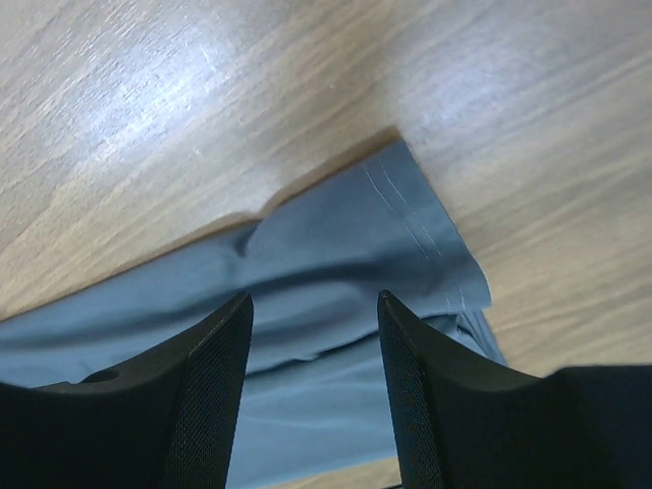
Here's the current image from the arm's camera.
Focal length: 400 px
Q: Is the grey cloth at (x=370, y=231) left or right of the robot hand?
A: Right.
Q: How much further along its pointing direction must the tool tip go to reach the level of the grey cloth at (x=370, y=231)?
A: 1.8 inches or so.
